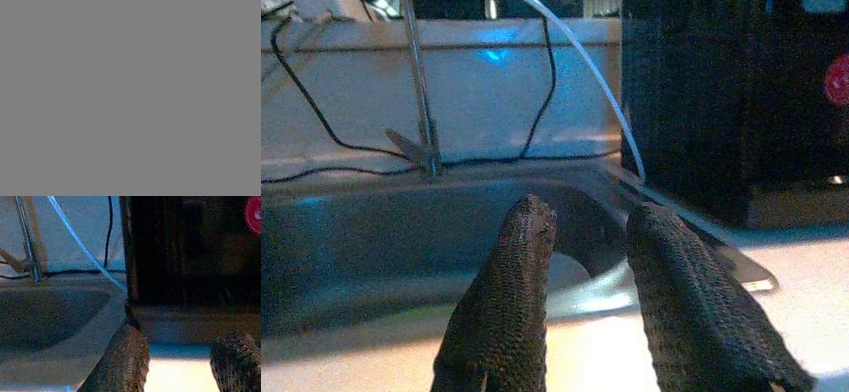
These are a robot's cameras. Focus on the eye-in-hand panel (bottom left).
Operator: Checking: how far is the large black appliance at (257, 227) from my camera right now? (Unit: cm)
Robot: 30.0 centimetres
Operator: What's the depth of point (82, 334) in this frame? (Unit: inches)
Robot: 13.4 inches
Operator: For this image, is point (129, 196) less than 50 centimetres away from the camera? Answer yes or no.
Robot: Yes
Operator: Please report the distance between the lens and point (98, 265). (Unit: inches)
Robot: 15.7 inches
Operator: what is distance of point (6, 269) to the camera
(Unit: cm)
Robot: 70.5 centimetres
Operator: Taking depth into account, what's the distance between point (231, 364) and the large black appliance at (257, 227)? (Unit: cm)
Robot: 25.9 centimetres
